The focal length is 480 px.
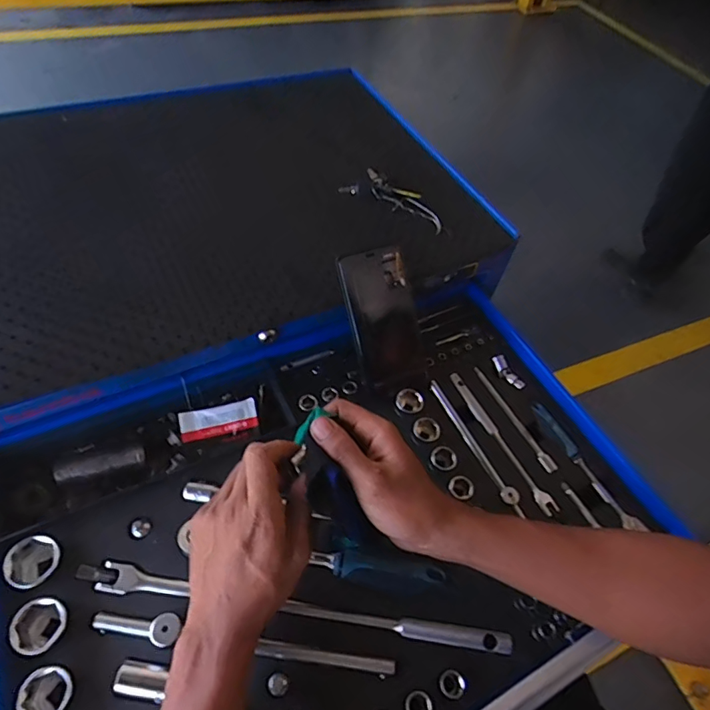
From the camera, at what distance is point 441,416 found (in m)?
0.548

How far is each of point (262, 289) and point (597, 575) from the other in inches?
16.19

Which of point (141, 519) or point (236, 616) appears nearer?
point (236, 616)

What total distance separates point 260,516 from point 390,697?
0.612 ft

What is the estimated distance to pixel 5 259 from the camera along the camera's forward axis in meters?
0.517

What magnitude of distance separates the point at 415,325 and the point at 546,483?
0.222 meters

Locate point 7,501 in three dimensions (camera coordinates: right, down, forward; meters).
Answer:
(-0.318, 0.134, 0.442)

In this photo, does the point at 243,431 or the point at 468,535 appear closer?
the point at 468,535

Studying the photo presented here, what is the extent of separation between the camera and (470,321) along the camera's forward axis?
2.088ft

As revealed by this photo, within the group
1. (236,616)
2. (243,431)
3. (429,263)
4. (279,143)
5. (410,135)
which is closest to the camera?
(236,616)

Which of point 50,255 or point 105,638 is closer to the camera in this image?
point 105,638

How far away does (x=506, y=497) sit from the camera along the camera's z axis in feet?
1.640

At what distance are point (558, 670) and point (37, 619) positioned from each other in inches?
16.73

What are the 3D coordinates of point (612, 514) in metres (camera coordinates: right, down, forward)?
(0.272, 0.168, 0.510)

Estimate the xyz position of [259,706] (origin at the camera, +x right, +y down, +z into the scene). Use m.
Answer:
(-0.075, 0.275, 0.378)

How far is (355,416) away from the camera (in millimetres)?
414

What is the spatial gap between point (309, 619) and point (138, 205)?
1.682ft

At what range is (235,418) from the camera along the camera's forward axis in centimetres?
52.2

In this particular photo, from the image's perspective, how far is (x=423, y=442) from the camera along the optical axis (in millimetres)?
519

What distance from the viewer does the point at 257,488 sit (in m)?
0.350

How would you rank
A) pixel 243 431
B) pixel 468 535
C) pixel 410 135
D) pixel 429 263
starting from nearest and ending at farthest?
pixel 468 535
pixel 243 431
pixel 429 263
pixel 410 135

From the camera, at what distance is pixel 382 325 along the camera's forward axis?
1.772ft

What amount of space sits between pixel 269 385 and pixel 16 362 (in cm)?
23.7
